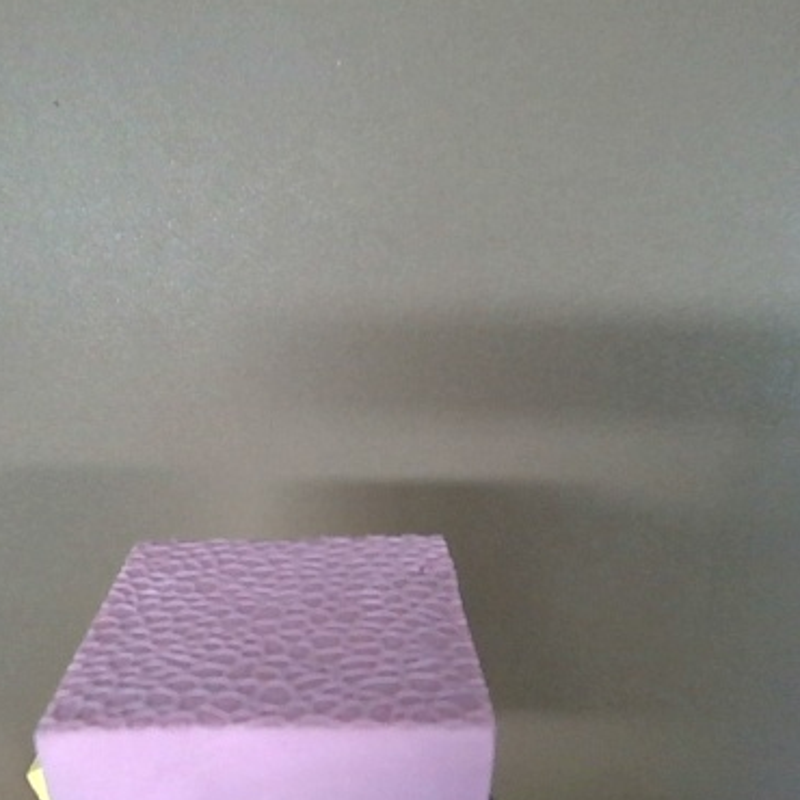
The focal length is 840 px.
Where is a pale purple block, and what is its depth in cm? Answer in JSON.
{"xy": [286, 690], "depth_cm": 11.2}
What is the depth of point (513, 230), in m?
0.247
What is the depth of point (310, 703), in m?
0.110
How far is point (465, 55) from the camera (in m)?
0.236
